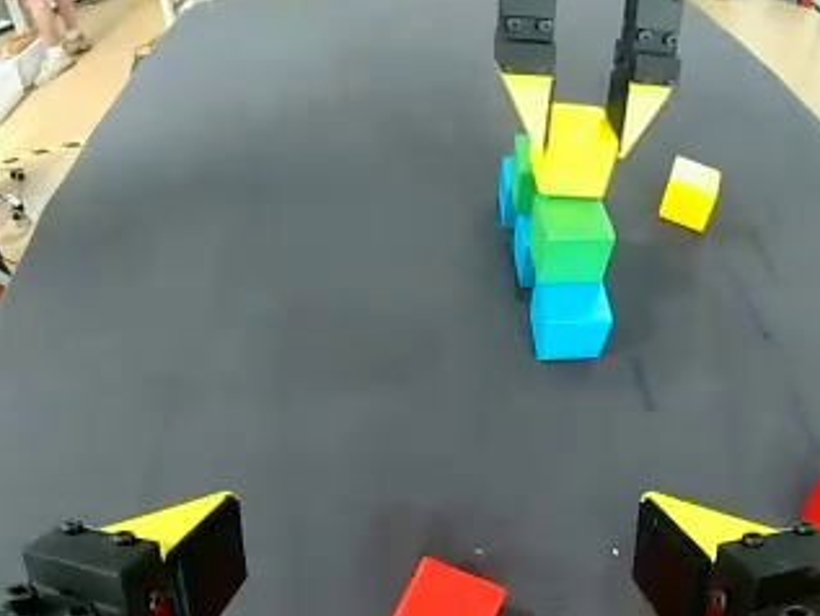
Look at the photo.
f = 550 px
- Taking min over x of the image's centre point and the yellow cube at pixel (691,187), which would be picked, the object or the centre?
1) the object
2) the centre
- 2) the centre
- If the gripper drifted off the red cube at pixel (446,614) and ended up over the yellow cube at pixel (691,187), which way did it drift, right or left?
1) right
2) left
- 1) right
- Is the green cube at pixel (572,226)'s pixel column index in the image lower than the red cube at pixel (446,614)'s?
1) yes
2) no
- 2) no
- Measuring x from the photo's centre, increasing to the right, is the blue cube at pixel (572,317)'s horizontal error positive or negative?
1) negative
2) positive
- 2) positive
